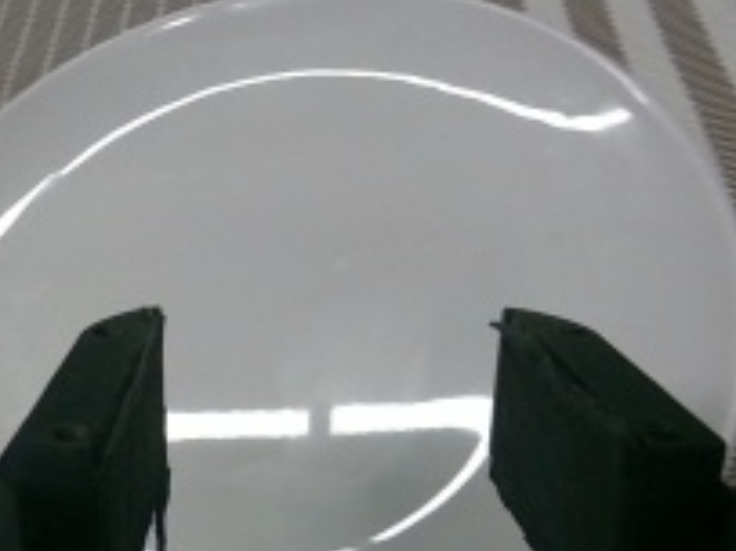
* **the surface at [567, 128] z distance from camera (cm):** 21.5
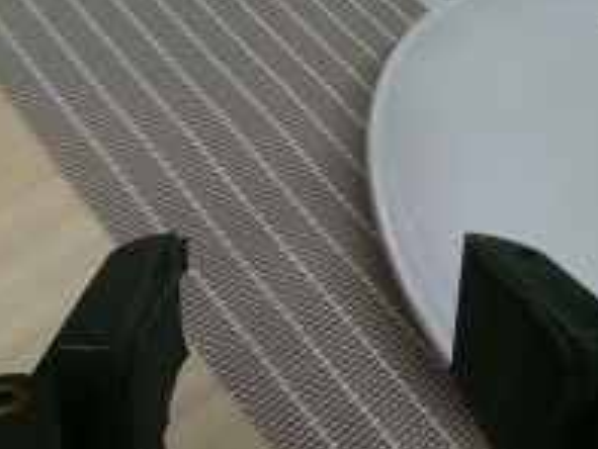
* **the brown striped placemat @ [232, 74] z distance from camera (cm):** 21.6
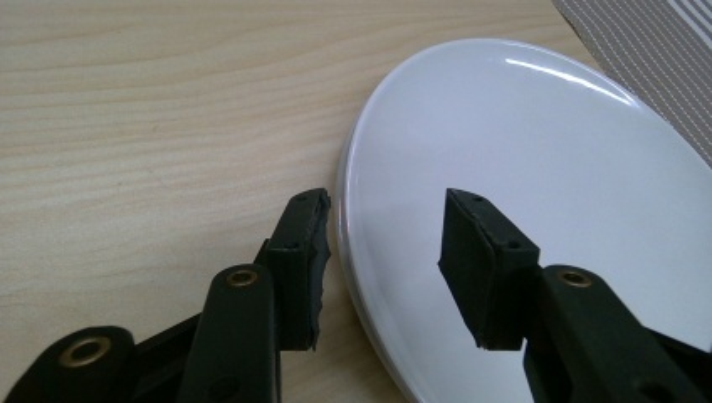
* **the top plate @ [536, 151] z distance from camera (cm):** 18.7
